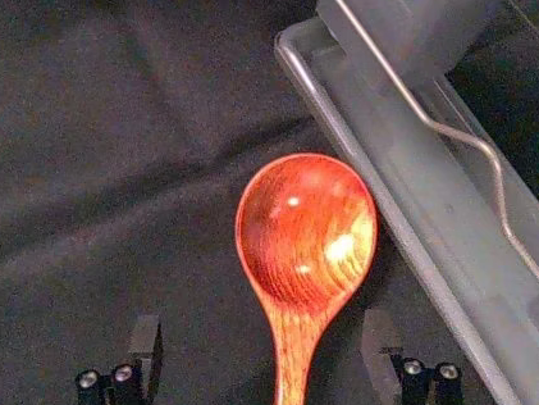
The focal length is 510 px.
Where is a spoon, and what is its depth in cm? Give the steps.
Location: (307, 215)
Opposite edges: (305, 154), (305, 382)
Apparent size = 382 - 154 = 228 px
Real size: about 9.4 cm
Distance from the camera = focal length * real size / apparent size = 510 * 9.4 / 228 = 21.0 cm
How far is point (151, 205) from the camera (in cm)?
24.6
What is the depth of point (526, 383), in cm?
20.5
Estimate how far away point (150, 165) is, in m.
0.254
